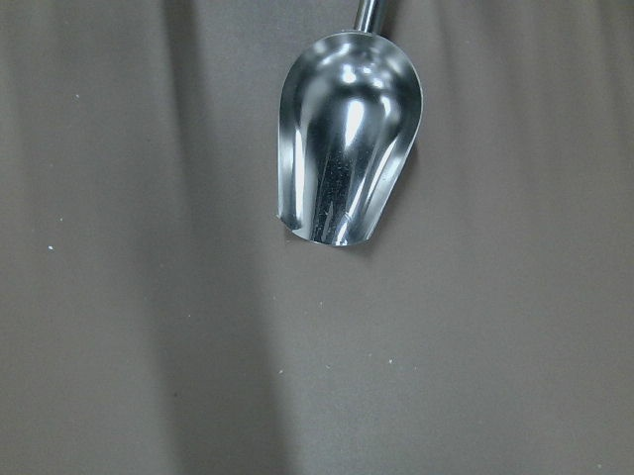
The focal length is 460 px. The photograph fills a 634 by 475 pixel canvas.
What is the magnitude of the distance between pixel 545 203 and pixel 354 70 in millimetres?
176

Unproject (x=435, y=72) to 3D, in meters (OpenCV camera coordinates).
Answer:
(0.090, -0.125, 0.350)

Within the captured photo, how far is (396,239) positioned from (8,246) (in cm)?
30.1

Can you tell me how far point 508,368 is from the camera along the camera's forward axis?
1.154 feet

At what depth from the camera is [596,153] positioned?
0.348 m

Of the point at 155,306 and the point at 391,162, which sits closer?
the point at 391,162

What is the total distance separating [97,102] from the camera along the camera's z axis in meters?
0.354

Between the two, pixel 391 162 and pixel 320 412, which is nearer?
pixel 391 162

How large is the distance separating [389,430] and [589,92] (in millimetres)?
301

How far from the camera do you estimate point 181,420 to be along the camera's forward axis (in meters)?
0.356

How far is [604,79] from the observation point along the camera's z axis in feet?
1.140

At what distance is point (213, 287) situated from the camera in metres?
0.354

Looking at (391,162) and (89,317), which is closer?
(391,162)

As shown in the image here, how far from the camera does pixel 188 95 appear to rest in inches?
13.89

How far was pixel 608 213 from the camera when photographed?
348 millimetres

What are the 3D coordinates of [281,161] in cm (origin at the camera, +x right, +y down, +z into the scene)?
(-2.6, -5.4, 33.0)

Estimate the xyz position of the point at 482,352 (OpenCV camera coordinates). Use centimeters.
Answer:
(12.6, 9.0, 35.2)

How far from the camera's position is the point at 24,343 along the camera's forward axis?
35.6 cm

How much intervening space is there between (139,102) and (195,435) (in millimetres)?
262

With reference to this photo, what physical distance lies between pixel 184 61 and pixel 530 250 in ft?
0.992

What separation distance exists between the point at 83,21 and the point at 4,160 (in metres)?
0.125
